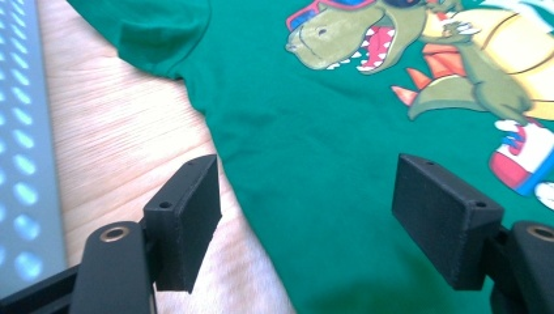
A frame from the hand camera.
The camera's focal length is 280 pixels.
How far is pixel x=367, y=143 located from pixel x=332, y=281 (cm)?
Answer:
about 6.5 centimetres
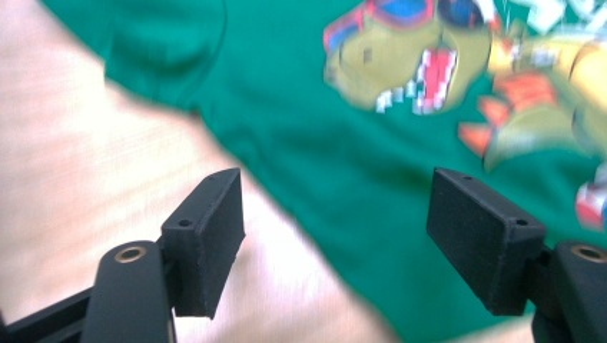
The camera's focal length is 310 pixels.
How far is pixel x=269, y=80 located from pixel x=206, y=172 (cm)?
Answer:
about 4.9 centimetres
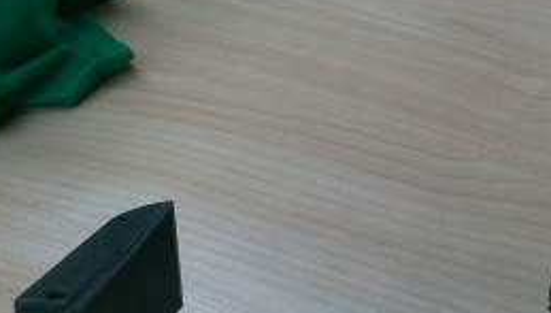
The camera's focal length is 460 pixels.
How far is pixel x=69, y=203 located from pixel x=343, y=84 (cm)?
Answer:
about 13.3 centimetres
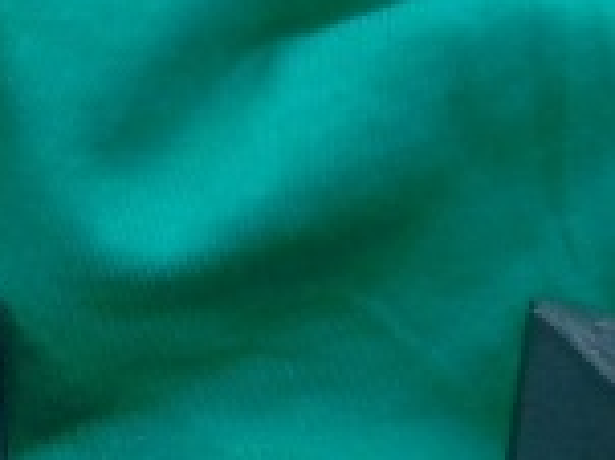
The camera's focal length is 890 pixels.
How far is pixel x=494, y=327 located from pixel x=246, y=185 (cm)?
Answer:
about 3.4 centimetres
